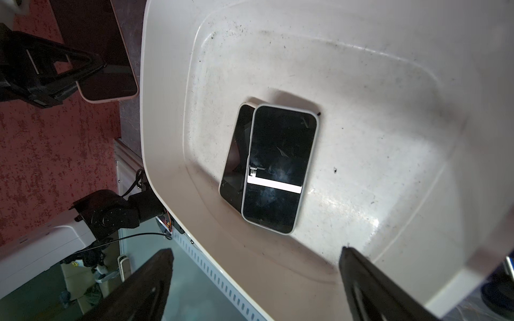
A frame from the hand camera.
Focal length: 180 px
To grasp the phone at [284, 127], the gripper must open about 0.073 m.
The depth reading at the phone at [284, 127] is 0.203 m.
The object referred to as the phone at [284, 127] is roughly 0.149 m long.
